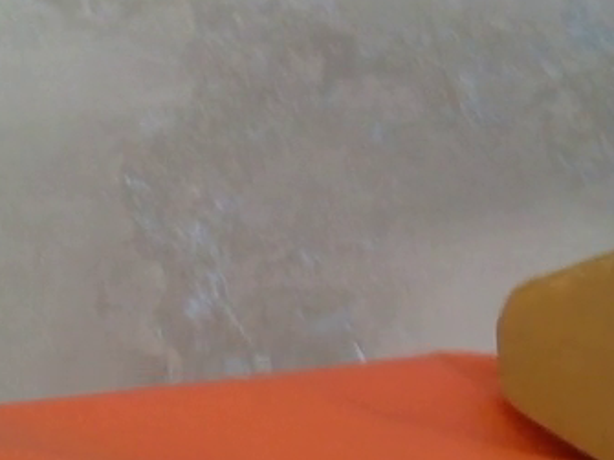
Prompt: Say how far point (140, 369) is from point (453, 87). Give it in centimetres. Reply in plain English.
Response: As the crow flies, point (140, 369) to point (453, 87) is 18.9cm.

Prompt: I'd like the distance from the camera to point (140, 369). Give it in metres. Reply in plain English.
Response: Point (140, 369) is at a depth of 0.253m.

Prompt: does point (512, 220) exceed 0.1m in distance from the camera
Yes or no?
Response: Yes.

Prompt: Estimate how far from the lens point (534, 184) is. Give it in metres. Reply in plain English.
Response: Point (534, 184) has a depth from the camera of 0.319m.

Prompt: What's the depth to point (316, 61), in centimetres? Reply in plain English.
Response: The camera is separated from point (316, 61) by 32.5cm.

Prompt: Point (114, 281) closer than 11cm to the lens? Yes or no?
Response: No.

